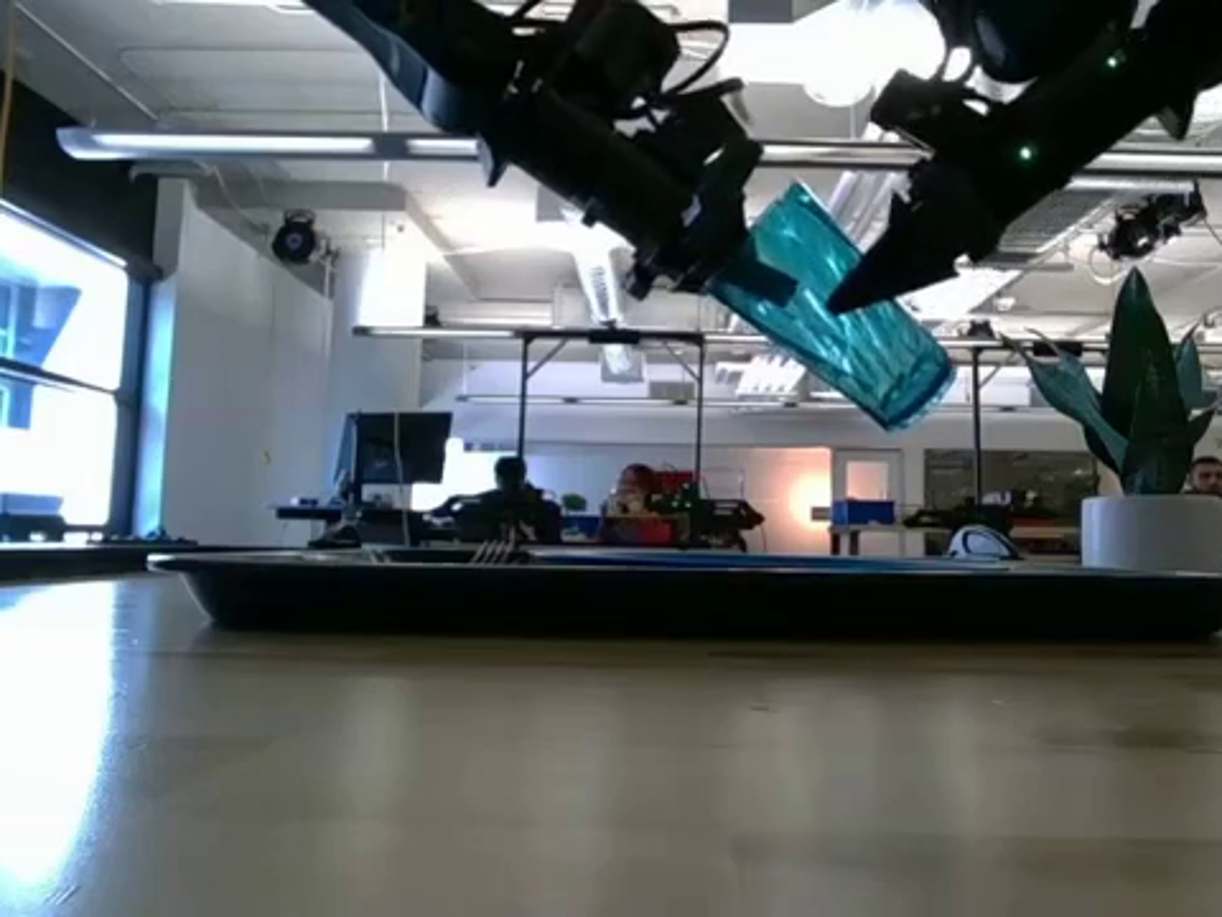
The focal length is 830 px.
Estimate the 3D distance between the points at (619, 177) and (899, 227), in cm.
17.6
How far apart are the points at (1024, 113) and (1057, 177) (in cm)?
4.0
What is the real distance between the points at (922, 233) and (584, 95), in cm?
24.6
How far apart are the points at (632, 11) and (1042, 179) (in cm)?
27.5
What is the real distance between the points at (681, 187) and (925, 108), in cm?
15.3
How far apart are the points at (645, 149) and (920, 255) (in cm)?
18.9
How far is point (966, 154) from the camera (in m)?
0.474
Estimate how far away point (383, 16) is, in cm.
47.8
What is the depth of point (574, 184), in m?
0.525
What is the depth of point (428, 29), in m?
0.478
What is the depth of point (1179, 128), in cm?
45.0
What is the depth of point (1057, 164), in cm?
46.2
